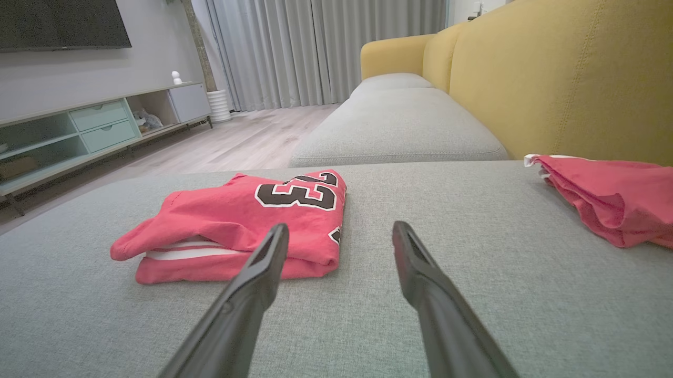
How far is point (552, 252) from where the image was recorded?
0.219m

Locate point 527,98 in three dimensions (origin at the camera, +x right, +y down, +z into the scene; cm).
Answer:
(44.1, -25.9, 58.5)

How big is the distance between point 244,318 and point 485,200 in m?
0.305

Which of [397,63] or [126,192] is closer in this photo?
[126,192]

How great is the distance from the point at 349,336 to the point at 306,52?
388.8 centimetres

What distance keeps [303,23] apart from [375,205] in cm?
378.1

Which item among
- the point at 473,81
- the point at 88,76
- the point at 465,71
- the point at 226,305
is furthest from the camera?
the point at 88,76

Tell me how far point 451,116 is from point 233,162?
146.1 cm

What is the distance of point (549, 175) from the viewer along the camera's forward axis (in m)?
0.299

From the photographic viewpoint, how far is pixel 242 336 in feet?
0.215

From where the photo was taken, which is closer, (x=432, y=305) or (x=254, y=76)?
(x=432, y=305)

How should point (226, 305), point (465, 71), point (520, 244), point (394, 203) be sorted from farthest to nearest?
point (465, 71) > point (394, 203) > point (520, 244) > point (226, 305)

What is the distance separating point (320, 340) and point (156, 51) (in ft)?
11.336

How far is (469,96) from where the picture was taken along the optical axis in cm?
103.9

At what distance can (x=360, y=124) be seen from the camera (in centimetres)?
76.2

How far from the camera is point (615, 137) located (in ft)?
1.527

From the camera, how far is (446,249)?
0.235 metres

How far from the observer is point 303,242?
21.8 cm

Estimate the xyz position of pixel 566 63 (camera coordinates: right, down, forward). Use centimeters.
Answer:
(43.2, -27.6, 46.5)

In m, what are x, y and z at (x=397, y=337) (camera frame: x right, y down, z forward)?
(0.041, 0.086, 0.173)

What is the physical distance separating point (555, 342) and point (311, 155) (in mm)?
586

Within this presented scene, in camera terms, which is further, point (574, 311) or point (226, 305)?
point (574, 311)

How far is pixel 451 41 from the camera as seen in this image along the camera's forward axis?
1404 mm
